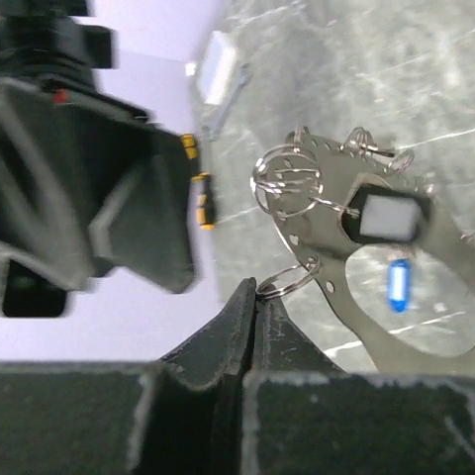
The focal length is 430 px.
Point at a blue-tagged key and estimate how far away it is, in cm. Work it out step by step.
Location: (400, 266)
Endpoints: (399, 259), (399, 312)
Span in pixels = 312 - 259 = 53 px
Real span ≈ 4.7 cm
Distance = focal length × real span / span in pixels = 430 × 4.7 / 53 = 38.1 cm
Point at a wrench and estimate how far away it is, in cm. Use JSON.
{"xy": [242, 79], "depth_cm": 66.2}
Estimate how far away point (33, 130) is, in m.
0.148
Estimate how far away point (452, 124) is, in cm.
34.0
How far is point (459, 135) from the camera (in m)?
0.335
